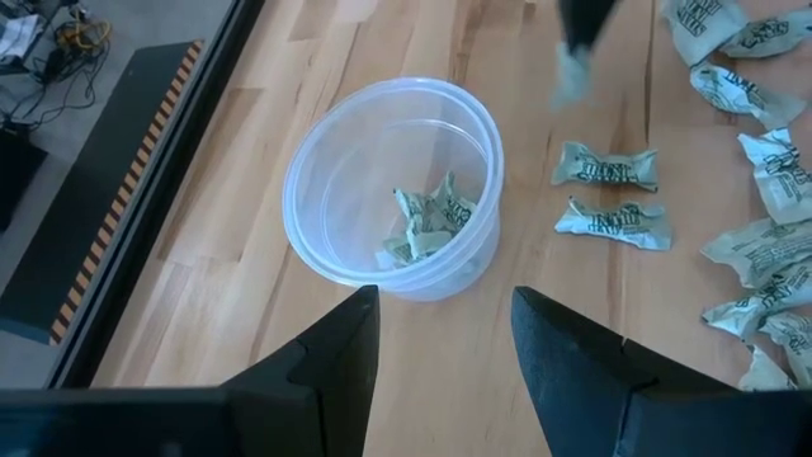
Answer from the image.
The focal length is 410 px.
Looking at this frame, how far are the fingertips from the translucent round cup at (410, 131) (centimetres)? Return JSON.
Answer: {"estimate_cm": 13.1}
